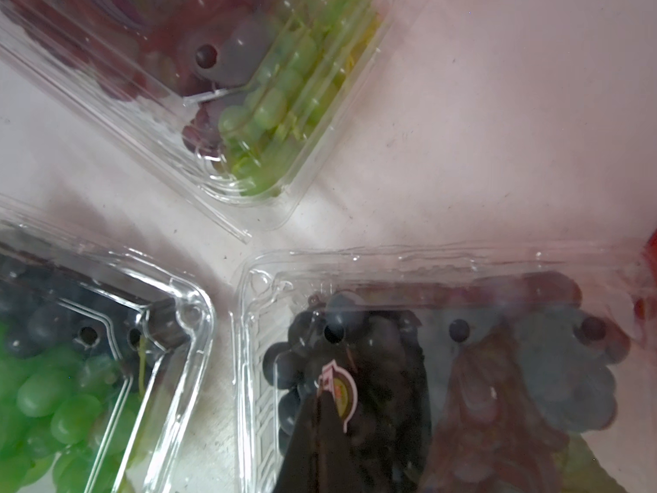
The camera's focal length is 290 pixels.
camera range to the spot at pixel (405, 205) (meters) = 0.180
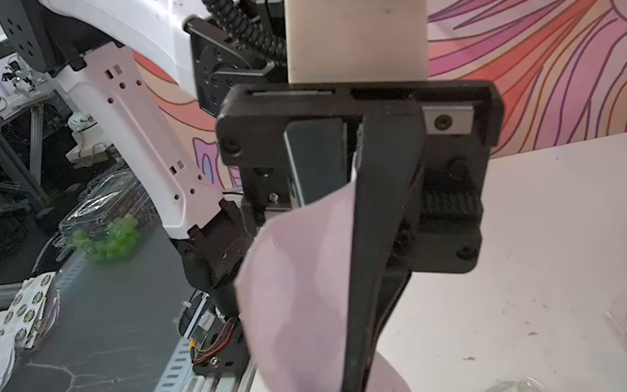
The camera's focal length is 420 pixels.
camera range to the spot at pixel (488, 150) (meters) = 0.168
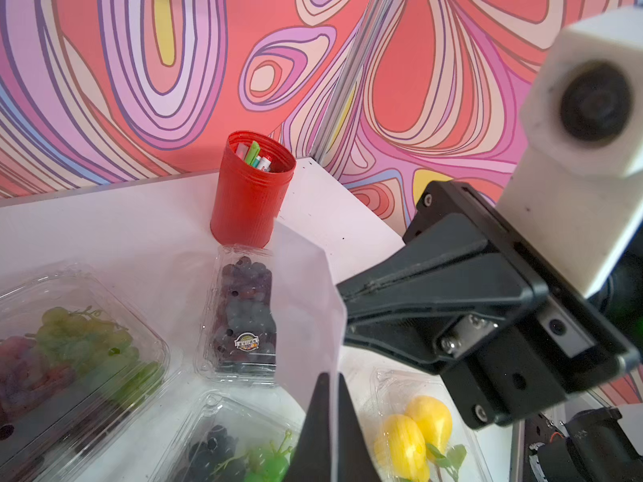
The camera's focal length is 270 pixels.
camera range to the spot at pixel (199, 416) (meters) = 0.295
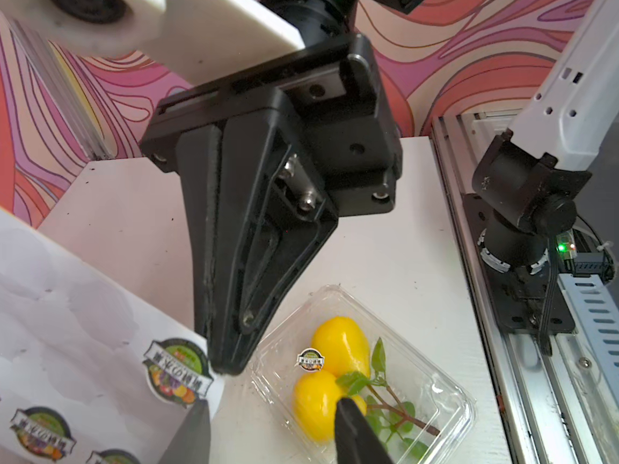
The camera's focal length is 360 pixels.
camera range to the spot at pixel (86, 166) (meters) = 0.744
